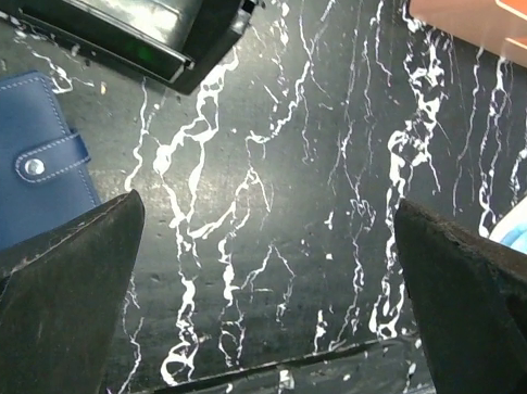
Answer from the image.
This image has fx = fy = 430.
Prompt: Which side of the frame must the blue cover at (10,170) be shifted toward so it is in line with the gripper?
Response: Right

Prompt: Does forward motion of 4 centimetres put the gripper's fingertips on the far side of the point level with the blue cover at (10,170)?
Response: No

